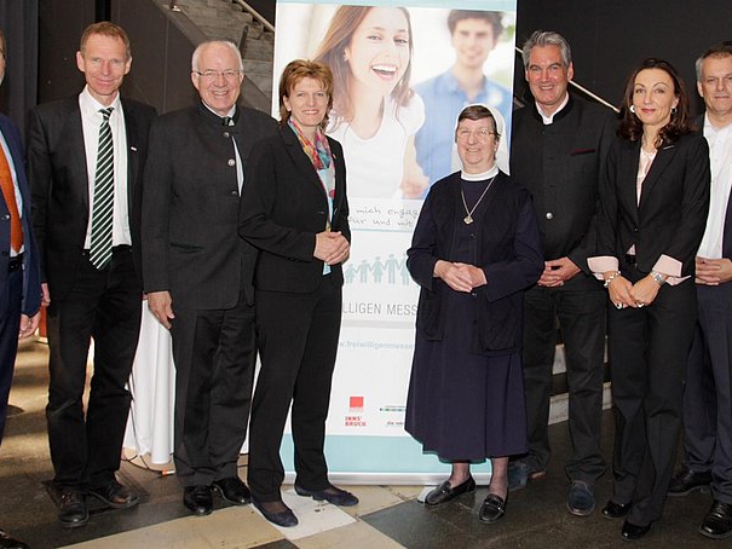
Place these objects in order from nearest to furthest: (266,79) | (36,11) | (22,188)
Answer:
(22,188)
(266,79)
(36,11)

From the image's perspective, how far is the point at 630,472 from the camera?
309 centimetres

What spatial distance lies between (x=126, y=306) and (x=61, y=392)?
15.9 inches

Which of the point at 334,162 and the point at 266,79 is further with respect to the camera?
the point at 266,79

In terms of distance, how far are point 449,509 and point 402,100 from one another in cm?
176

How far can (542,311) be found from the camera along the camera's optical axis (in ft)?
11.1

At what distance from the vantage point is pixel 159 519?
303 centimetres

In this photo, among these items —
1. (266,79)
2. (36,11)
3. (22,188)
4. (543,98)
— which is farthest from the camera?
(36,11)

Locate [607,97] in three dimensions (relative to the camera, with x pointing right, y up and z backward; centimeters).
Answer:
(286, 210, -920)

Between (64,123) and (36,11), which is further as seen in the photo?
(36,11)

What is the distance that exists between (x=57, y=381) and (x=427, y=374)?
1.43 meters

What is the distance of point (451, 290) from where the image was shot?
3.03m

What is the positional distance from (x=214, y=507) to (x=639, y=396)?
1745 millimetres

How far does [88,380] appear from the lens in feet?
16.7

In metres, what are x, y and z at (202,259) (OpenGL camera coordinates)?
(-0.62, 0.06, -2.93)

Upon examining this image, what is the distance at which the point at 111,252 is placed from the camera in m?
2.88

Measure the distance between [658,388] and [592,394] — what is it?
0.49 metres

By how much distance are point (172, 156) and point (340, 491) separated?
1.54 metres

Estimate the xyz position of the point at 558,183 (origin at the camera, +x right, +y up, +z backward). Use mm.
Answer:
(806, 383, -3250)

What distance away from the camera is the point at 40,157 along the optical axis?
2.79 meters

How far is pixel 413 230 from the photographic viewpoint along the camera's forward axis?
3.42m

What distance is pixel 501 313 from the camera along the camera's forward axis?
2.97m

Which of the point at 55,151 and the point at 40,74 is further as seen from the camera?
the point at 40,74
